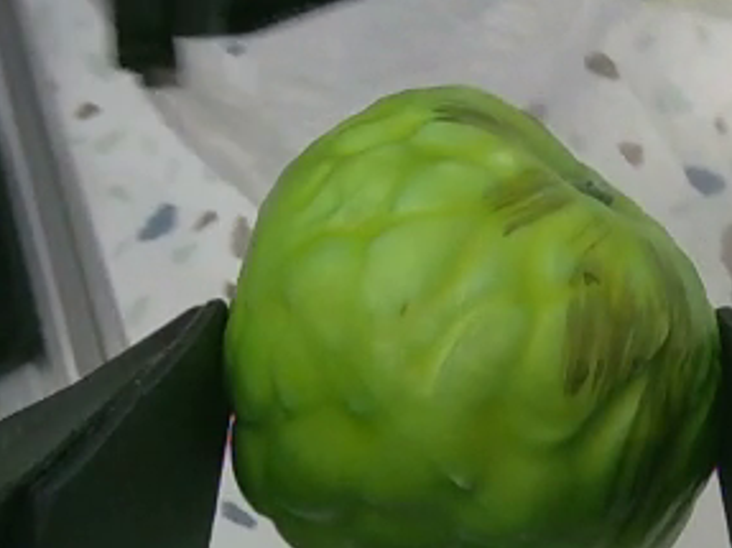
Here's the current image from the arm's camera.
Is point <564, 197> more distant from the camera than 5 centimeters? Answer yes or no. yes
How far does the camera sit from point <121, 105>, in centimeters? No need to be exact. 47
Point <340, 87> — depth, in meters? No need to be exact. 0.43
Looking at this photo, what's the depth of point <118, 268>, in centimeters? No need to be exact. 45
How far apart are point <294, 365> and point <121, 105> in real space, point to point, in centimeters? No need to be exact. 38
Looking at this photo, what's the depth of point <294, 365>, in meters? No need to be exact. 0.12
